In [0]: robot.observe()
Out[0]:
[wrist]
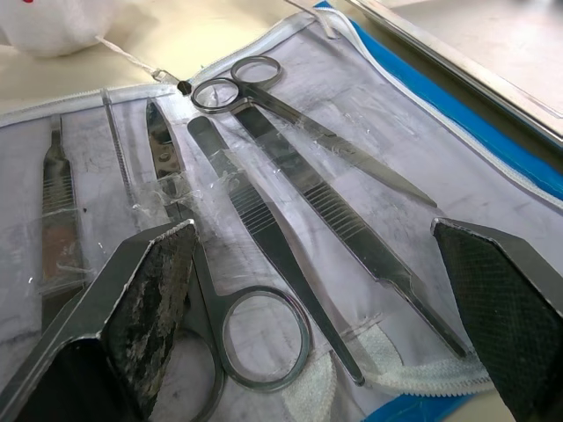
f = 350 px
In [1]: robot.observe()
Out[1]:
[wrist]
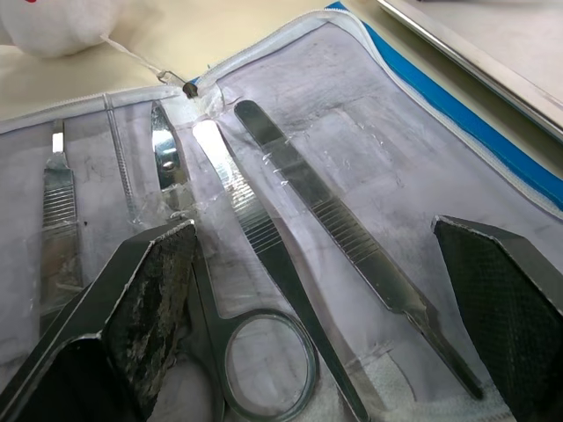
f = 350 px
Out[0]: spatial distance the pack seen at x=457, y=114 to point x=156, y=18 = 18.1 cm
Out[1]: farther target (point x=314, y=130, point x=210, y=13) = Point x=210, y=13
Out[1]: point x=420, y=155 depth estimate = 11.3 cm
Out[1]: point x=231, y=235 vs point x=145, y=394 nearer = Point x=145, y=394
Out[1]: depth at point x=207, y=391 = 8.1 cm
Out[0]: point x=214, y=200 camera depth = 11.2 cm
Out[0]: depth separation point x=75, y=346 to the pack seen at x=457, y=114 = 7.5 cm
